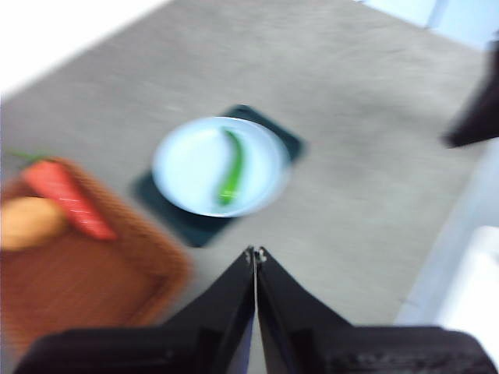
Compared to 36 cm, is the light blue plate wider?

No

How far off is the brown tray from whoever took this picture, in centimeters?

Approx. 47.5 cm

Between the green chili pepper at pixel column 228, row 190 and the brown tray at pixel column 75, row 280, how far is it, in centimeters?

Approx. 24.4 cm

